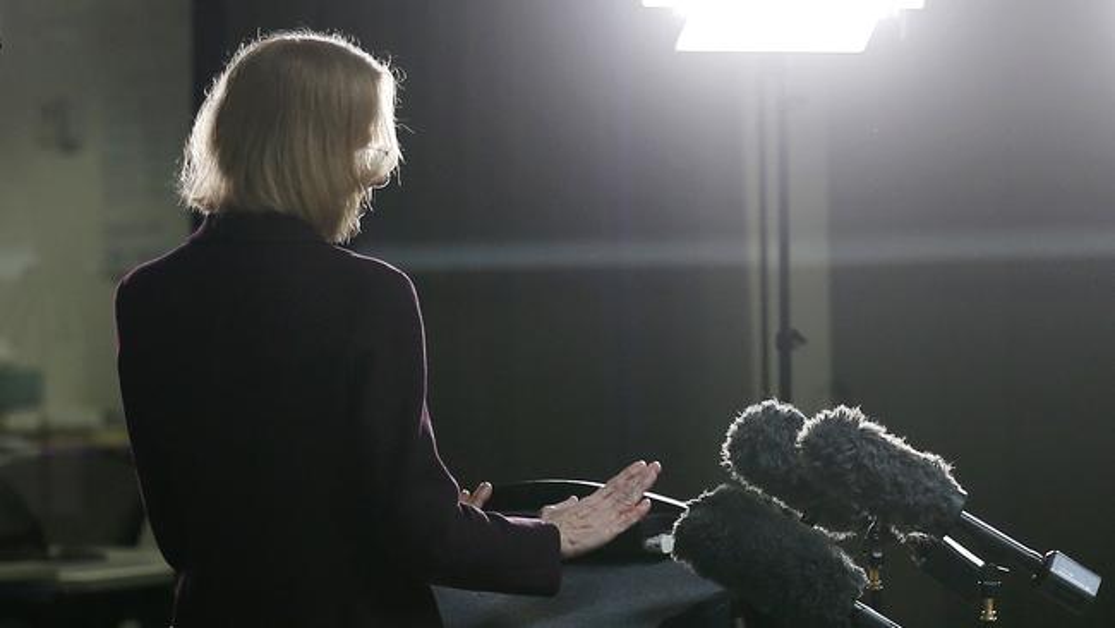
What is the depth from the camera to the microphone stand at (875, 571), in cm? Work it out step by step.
Edges: (875, 521), (873, 608)
Physical size across the view: about 10.7 cm
Apparent size = sqrt((875 - 873)^2 + (608 - 521)^2) = 87 px
Focal length: about 2900 px
Distance = focal length * physical size / apparent size = 2900 * 10.7 / 87 = 356.7 cm
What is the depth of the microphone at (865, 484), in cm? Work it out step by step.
Edges: (726, 431), (979, 581)
Physical size across the view: about 35.0 cm
Apparent size = sqrt((979 - 726)^2 + (581 - 431)^2) = 294 px
Distance = focal length * physical size / apparent size = 2900 * 35.0 / 294 = 345.2 cm
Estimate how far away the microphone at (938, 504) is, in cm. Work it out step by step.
Edges: (799, 431), (1089, 603)
Physical size across the view: about 39.4 cm
Apparent size = sqrt((1089 - 799)^2 + (603 - 431)^2) = 337 px
Distance = focal length * physical size / apparent size = 2900 * 39.4 / 337 = 339.1 cm
